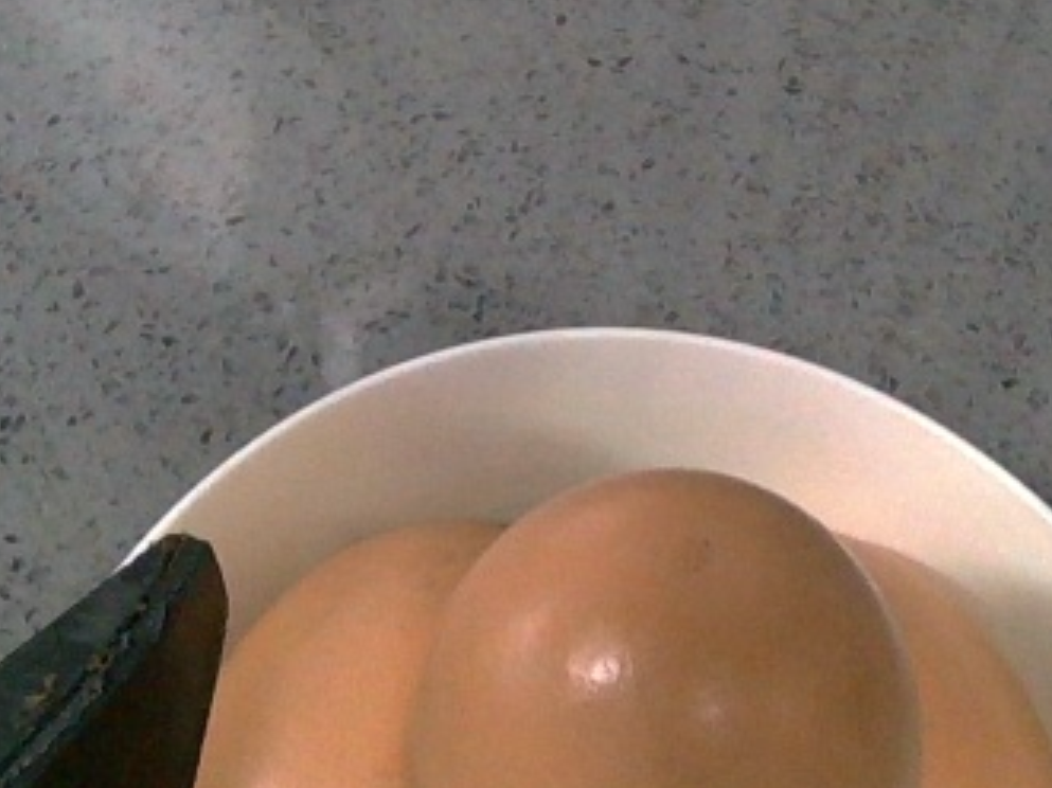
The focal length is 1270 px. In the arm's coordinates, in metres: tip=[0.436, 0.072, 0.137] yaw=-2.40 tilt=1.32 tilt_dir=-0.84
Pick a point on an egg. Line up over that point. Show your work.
Egg: at (669, 751)
Spot straight below the gripper: (705, 572)
Offset right in the picture ≈ -0.003 m
Offset up in the picture ≈ -0.016 m
Picture right, in the arm's axes = (cos(yaw), sin(yaw)) = (cos(-2.40), sin(-2.40)) = (-0.737, -0.675)
Picture up, in the arm's axes = (-sin(yaw), cos(yaw)) = (0.675, -0.737)
Move = offset right × picture right + offset up × picture up = -0.003 × (-0.737, -0.675) + (-0.016) × (0.675, -0.737) = (-0.009, 0.014) m
New position = tip + move = (0.436, 0.072) + (-0.009, 0.014) = (0.427, 0.086) m
Distance to move = √((-0.009)² + 0.014²) = 0.017 m
Lined up to begin with (within 0.02 m)? 0.017 < 0.02, so yes
